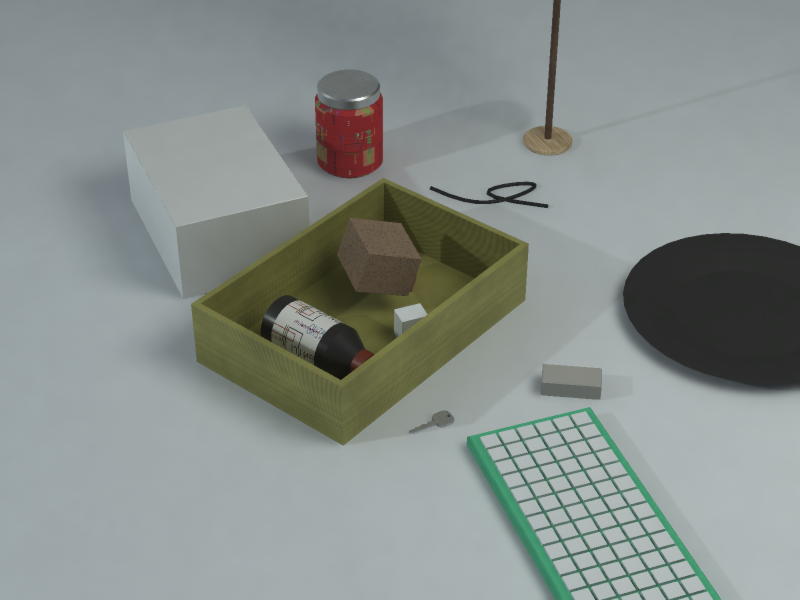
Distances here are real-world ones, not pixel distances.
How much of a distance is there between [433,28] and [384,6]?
96 millimetres

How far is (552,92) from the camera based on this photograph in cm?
191.2

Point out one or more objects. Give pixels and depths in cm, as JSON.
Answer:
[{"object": "block", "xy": [571, 381], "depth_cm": 156.9}, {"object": "key", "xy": [437, 420], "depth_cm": 154.6}]

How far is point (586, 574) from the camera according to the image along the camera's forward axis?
1366 millimetres

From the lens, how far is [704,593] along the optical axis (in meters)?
1.349

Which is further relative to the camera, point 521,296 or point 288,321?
point 521,296

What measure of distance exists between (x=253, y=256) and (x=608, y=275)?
15.41 inches

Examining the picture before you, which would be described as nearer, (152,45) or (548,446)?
(548,446)

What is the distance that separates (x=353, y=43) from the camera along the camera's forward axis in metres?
2.167

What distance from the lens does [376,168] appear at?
190.1 cm

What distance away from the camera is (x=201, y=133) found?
1795mm

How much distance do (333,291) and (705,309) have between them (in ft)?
1.315

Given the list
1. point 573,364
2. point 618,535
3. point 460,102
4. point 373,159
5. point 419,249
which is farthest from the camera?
point 460,102

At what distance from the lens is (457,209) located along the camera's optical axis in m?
1.844

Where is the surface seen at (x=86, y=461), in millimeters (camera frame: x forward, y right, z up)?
(1503, -299, -154)

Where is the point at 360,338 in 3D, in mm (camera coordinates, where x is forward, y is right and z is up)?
(1588, -40, -39)

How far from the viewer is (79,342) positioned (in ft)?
5.402

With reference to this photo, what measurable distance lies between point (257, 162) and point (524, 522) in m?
0.552
